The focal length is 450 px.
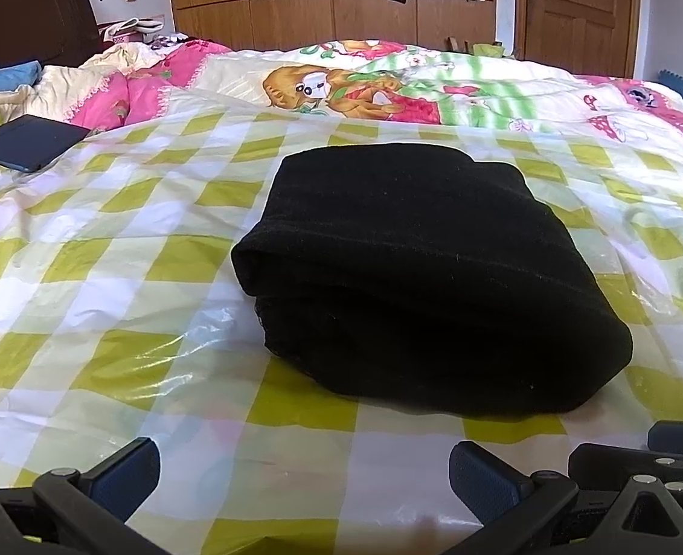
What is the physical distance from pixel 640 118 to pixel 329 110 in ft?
2.079

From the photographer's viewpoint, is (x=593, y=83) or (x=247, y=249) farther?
(x=593, y=83)

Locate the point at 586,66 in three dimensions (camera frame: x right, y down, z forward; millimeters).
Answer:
(1624, -1441, 2419)

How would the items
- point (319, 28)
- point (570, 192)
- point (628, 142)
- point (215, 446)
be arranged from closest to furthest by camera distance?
point (215, 446) < point (570, 192) < point (628, 142) < point (319, 28)

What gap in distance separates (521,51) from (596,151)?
95.14 inches

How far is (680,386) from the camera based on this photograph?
0.221m

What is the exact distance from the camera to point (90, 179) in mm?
467

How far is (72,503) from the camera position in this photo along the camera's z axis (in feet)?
0.224

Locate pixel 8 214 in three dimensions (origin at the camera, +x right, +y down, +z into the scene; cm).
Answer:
(-35.6, -8.3, 38.8)

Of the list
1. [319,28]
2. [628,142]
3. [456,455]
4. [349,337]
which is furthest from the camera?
[319,28]

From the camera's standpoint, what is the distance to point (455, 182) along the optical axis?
302 mm

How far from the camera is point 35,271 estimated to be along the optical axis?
321 millimetres

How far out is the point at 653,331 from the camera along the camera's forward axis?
26.4cm

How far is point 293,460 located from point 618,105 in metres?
1.015

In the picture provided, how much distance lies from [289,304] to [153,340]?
0.092m

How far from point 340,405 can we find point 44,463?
157 mm

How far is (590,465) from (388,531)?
3.29 inches

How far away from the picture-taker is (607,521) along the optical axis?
6.6 cm

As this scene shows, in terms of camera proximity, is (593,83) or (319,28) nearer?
(593,83)

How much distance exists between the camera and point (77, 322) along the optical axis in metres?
0.271

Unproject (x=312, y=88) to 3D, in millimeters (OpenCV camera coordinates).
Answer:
(-46, -343, 762)

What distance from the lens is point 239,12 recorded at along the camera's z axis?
78.75 inches

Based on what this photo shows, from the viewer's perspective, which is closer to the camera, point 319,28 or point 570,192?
point 570,192
